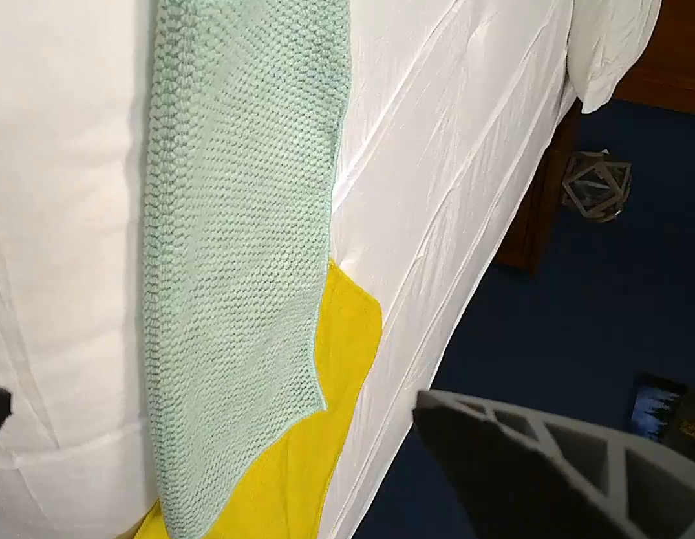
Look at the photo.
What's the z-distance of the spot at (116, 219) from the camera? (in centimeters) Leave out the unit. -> 21.8
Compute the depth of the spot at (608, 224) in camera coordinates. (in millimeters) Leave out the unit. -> 2456
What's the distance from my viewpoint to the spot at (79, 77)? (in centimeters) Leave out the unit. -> 18.1
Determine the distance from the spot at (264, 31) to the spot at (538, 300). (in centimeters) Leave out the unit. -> 212.8
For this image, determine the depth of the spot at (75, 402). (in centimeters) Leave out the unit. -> 24.8
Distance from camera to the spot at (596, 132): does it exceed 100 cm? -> Yes
